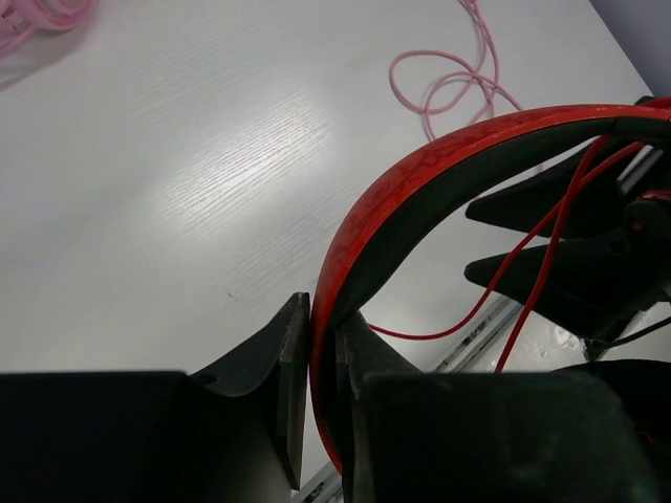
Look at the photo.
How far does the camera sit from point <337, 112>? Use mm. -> 459 millimeters
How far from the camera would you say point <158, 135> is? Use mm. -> 400 millimeters
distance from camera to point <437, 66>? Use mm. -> 507 millimeters
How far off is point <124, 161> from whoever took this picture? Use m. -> 0.388 meters
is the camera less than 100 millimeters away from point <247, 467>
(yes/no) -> yes
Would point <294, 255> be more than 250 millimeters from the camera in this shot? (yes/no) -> yes
